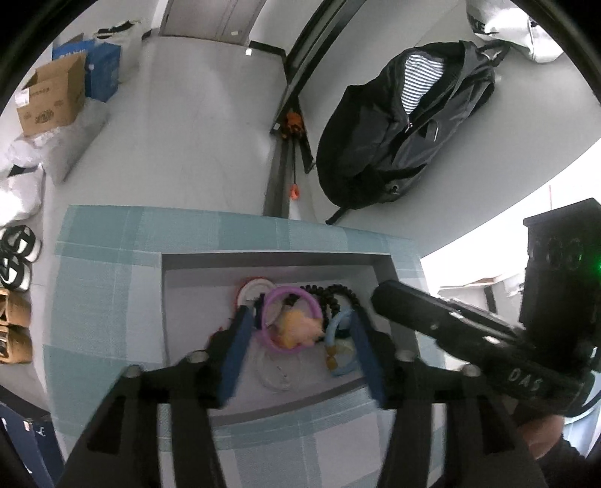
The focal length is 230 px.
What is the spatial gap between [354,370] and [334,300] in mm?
70

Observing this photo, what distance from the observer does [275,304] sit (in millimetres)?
182

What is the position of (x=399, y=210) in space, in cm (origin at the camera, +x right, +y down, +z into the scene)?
(23.1, -10.6, 49.2)

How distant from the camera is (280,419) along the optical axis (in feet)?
0.496

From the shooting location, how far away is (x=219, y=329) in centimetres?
15.9

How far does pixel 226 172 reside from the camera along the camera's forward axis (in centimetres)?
75.1

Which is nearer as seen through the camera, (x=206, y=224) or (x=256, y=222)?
(x=206, y=224)

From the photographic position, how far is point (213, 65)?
104.2cm

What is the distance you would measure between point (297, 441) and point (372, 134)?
1.497ft

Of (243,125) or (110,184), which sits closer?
(110,184)

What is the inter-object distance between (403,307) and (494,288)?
1851mm

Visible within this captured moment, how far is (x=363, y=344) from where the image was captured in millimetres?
89

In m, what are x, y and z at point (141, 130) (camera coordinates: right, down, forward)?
(-0.621, -0.495, 0.648)

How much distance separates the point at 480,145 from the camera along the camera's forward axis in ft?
0.972

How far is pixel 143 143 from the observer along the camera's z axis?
0.634m

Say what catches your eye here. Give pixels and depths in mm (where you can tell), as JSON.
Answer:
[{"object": "grey tray", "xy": [195, 300], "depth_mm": 161}, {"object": "light-blue ring", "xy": [338, 338]}, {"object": "orange tuft", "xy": [300, 327], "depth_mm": 164}, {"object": "blue checked box", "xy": [105, 300], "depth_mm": 126}]

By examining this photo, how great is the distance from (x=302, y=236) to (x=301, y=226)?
12mm

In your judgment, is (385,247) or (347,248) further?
(385,247)
